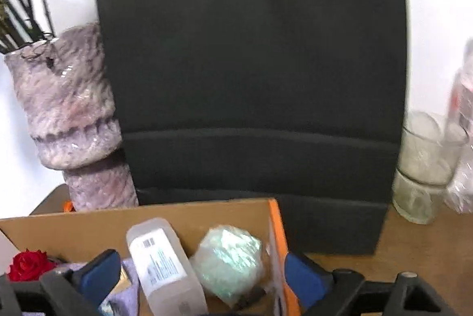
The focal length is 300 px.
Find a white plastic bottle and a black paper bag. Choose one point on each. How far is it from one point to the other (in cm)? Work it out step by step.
White plastic bottle: pixel (172, 288), depth ≈ 20.2 cm
Black paper bag: pixel (253, 31), depth ≈ 20.1 cm
Gap in the image plane ≈ 19.4 cm
Depth gap = 20.2 - 20.1 = 0.1 cm
Total distance = √(gap in the image plane² + depth gap²) = √(19.4² + 0.1²) = 19.4 cm
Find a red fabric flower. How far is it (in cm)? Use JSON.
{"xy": [30, 265], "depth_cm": 25.2}
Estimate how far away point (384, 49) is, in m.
0.16
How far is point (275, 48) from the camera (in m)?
0.20
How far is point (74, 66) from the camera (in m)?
0.27
